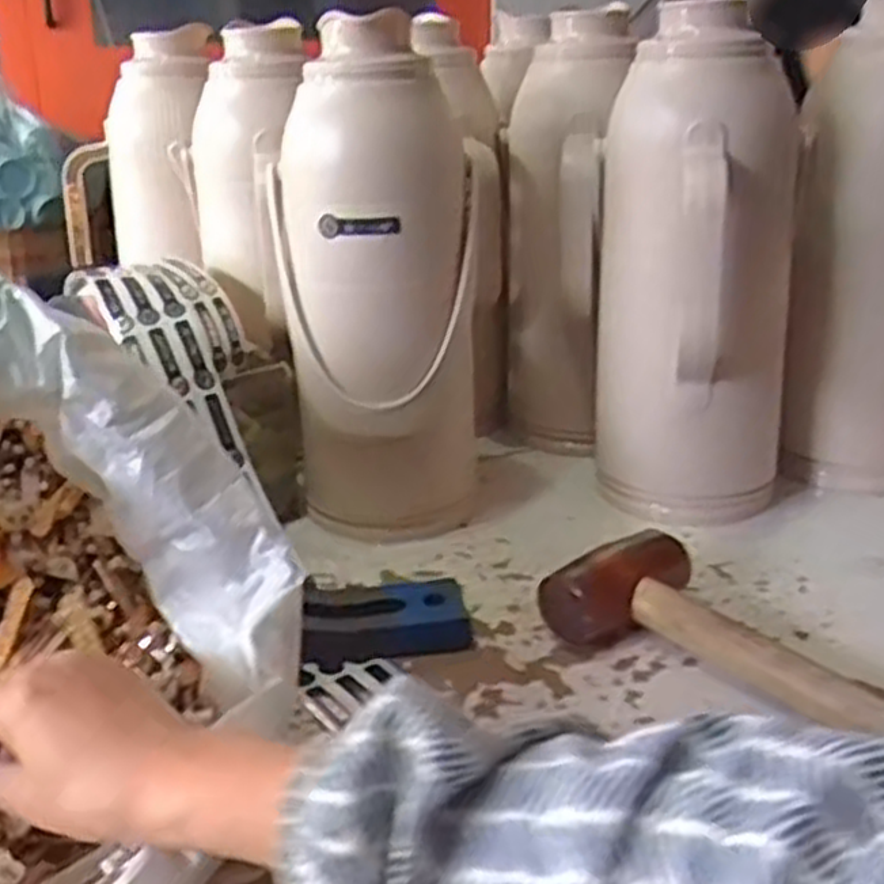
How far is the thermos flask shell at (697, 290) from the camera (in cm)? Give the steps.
Opposite edges: (707, 0), (687, 525)
Actual size ≈ 36.9 cm
Size in pixels = √((707 − 687)² + (525 − 0)²) = 525 px
Focal length ≈ 1000 px
Distance from the camera = focal length × actual size / size in pixels = 1000 × 36.9 / 525 = 70.3 cm
